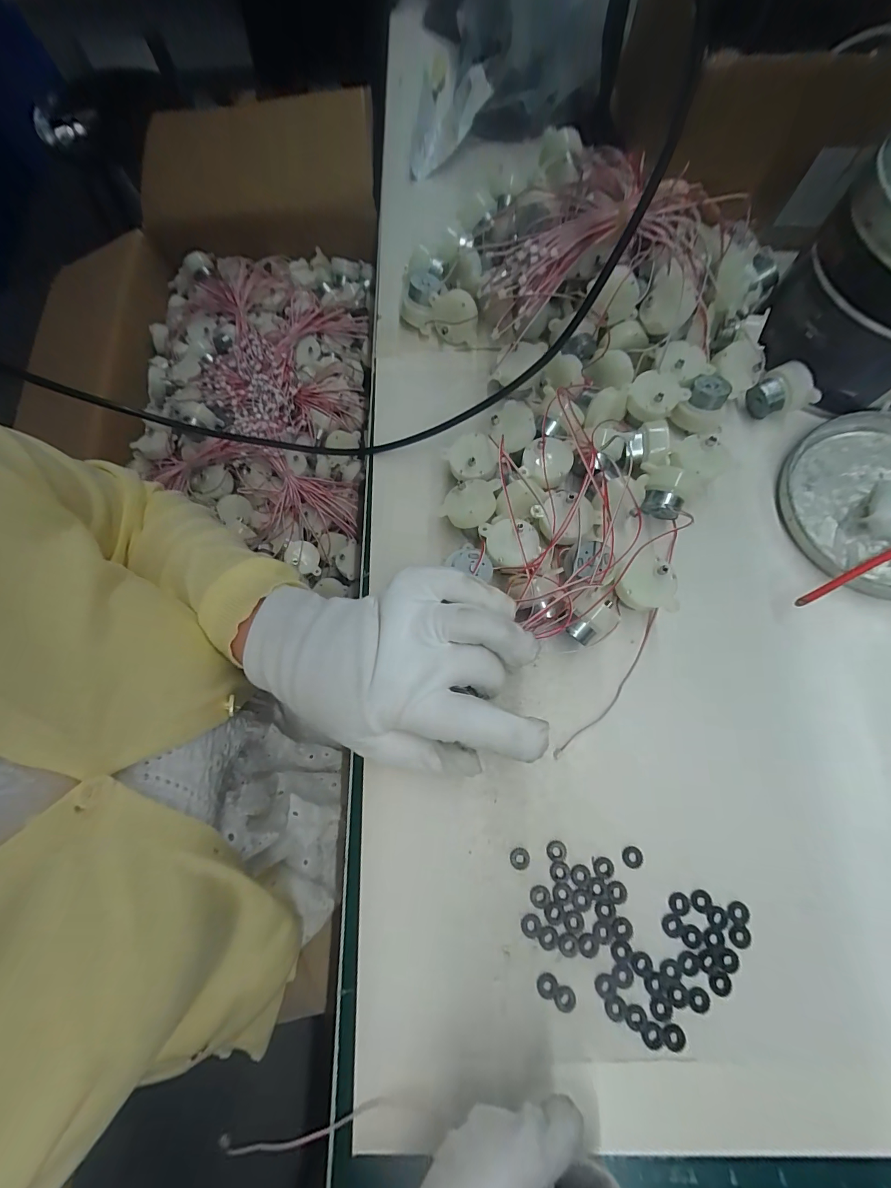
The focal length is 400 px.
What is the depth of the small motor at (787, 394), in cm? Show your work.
Edges: (744, 405), (813, 378)
Real size ≈ 5.1 cm
Size in the image = √((813 - 744)² + (405 - 378)²) = 74 px
Distance = focal length × real size / size in the image = 400 × 5.1 / 74 = 27.6 cm
